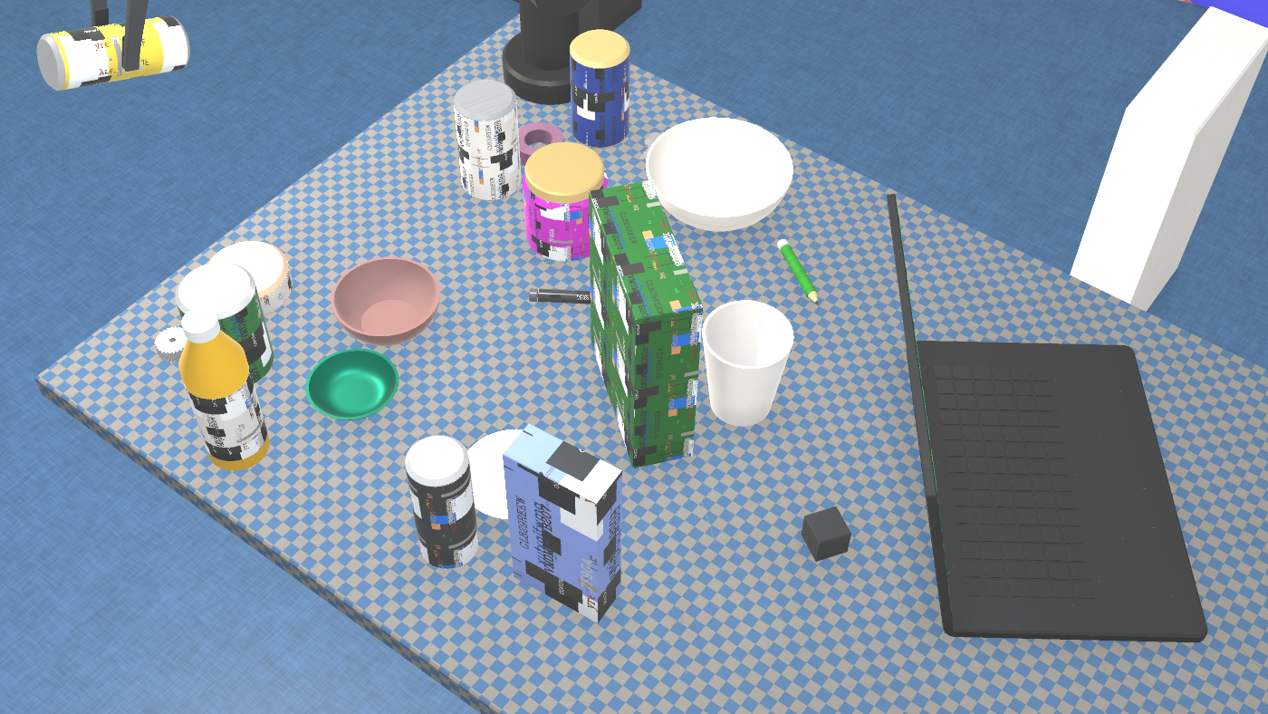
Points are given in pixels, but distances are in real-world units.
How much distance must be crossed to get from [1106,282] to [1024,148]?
24.63 inches

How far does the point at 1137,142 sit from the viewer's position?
2357 millimetres

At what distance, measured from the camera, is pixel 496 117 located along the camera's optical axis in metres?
1.539

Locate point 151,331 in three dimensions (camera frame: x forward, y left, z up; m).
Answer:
(1.498, 0.488, 0.026)

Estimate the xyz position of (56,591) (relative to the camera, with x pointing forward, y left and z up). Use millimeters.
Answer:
(2388, 931, -378)

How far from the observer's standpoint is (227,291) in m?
1.385

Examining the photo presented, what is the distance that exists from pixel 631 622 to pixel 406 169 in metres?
0.631

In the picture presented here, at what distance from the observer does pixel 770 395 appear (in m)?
1.399

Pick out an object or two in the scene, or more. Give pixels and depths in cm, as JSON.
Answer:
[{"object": "cup", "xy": [744, 345], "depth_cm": 143.2}, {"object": "can", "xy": [487, 139], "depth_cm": 155.7}]

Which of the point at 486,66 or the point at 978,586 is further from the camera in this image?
the point at 486,66

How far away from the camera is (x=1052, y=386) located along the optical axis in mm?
1450

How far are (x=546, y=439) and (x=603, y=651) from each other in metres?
0.208

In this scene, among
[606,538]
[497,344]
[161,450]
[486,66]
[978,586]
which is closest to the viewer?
[606,538]

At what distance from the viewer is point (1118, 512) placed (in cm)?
135.3

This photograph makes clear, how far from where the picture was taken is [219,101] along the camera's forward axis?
10.446 ft

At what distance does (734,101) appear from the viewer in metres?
3.207

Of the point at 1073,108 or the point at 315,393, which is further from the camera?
the point at 1073,108

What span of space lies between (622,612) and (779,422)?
0.260 m
